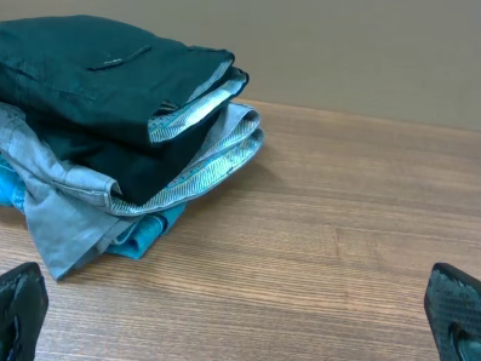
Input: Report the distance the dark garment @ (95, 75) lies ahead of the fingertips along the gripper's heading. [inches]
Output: 9.1
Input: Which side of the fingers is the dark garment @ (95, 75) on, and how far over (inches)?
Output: 4.5 left
